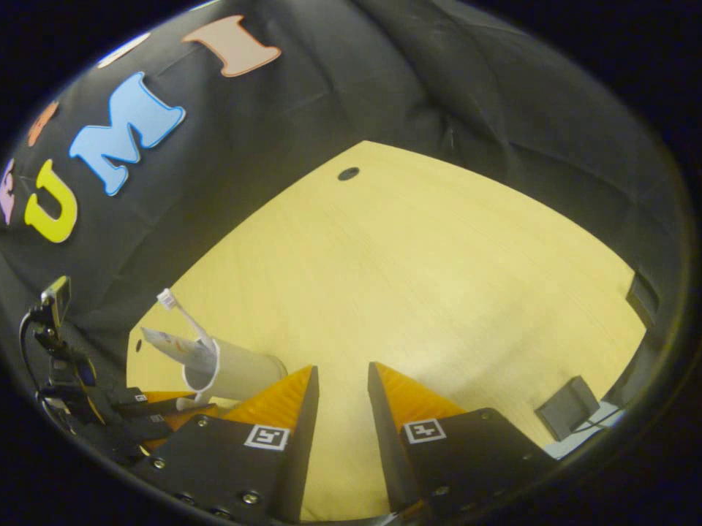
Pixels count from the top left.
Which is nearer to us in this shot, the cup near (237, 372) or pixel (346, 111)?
the cup near (237, 372)
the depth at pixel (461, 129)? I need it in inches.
20.3 in
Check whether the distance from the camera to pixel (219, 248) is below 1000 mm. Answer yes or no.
yes
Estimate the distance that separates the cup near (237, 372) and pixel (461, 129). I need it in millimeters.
788 mm
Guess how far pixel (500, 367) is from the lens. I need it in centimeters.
19.6 cm
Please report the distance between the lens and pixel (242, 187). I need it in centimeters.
56.9 cm
